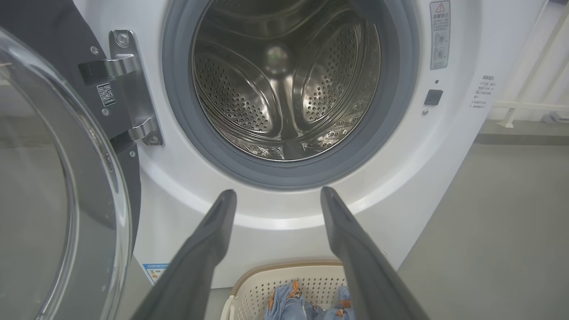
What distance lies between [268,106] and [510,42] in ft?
1.578

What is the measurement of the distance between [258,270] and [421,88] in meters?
0.407

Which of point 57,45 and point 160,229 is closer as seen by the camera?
point 57,45

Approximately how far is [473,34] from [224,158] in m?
0.358

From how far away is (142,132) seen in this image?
0.258 meters

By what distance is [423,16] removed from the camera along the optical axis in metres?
0.246

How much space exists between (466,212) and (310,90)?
0.685 metres

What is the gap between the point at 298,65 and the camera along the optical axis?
563mm

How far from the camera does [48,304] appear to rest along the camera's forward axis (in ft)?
0.509

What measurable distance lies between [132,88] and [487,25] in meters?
0.414

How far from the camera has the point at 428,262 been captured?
576 millimetres

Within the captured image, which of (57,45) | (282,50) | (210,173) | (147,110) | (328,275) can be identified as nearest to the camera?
(57,45)

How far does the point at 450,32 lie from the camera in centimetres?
25.7

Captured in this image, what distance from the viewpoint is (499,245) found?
62.2 centimetres

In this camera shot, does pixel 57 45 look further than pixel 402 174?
No

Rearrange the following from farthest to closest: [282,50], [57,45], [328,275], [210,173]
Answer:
[282,50]
[328,275]
[210,173]
[57,45]

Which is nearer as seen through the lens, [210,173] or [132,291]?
[210,173]

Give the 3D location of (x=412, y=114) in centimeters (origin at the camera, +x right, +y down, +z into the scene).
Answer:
(18.9, -5.7, 31.6)

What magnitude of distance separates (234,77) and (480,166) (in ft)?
3.763

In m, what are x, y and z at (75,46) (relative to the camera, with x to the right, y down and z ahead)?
(-0.174, -0.090, 0.174)

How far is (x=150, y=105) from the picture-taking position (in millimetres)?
258

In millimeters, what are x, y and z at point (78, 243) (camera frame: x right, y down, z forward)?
(-164, 72, 168)

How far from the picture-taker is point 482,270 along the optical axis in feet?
1.816
